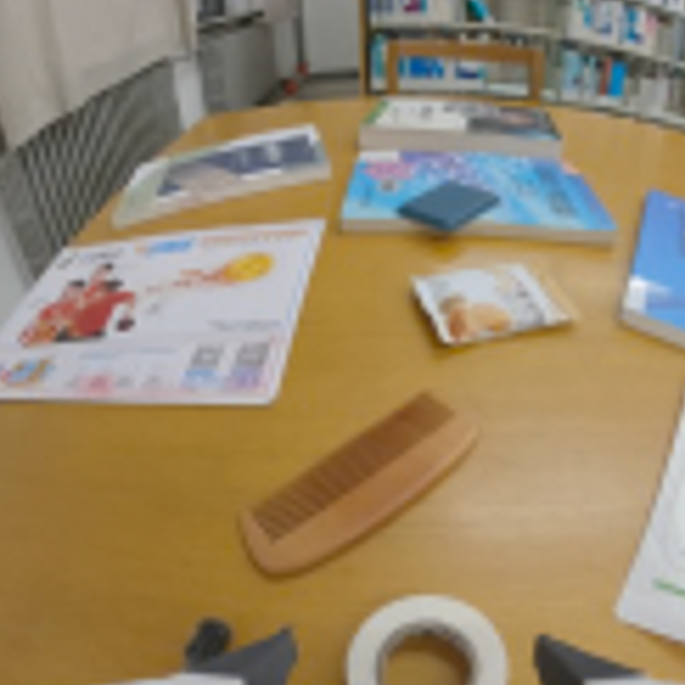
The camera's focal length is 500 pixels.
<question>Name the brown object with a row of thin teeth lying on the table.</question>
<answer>It is a wooden comb.</answer>
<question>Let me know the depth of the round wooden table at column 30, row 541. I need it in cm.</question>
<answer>23.4 centimeters.</answer>
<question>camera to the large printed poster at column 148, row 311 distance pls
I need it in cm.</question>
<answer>38.3 centimeters.</answer>
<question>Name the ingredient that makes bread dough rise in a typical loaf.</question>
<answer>Yeast</answer>
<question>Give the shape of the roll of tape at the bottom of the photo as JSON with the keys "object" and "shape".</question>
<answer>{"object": "roll of tape", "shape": "ring"}</answer>
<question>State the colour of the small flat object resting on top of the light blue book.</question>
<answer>Dark blue</answer>
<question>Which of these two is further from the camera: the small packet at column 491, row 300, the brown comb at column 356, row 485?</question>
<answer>The small packet.</answer>
